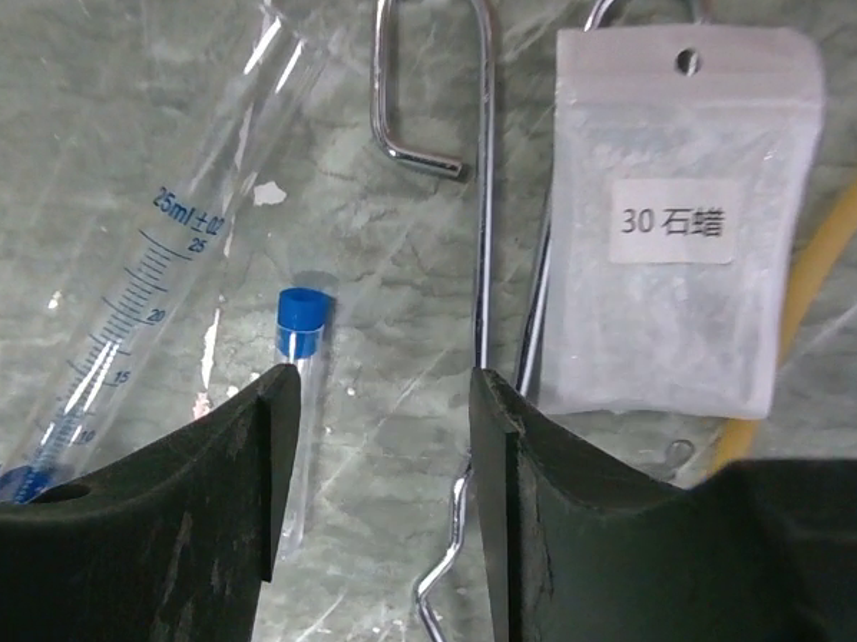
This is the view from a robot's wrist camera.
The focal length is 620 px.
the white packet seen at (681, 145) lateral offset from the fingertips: right 2.7 inches
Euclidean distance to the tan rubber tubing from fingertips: 4.3 inches
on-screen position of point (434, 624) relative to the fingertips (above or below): below
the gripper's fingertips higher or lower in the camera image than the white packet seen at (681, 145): lower
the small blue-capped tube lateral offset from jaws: left 0.9 inches
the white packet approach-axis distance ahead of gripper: 1.5 inches
